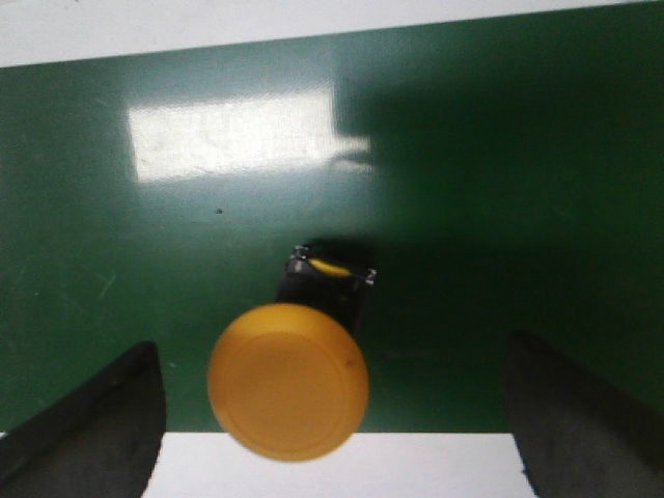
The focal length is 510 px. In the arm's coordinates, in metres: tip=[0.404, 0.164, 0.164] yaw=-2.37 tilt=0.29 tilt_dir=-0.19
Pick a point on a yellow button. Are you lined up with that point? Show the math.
Yellow button: pixel (288, 378)
Going straight down, the gripper lands at: (346, 364)
Offset right in the picture: about -0.014 m
Offset up in the picture: about -0.003 m
Picture right, in the arm's axes = (cos(yaw), sin(yaw)) = (cos(-2.37), sin(-2.37)) = (-0.717, -0.697)
Picture up, in the arm's axes = (-sin(yaw), cos(yaw)) = (0.697, -0.717)
Move = offset right * picture right + offset up * picture up = -0.014 * (-0.717, -0.697) + (-0.003) * (0.697, -0.717) = (0.008, 0.012) m
New position = tip + move = (0.404, 0.164) + (0.008, 0.012) = (0.412, 0.176) m
Length of the move = sqrt(0.008^2 + 0.012^2) = 0.014 m
Lined up (within 0.02 m)? 0.014 < 0.02, so yes
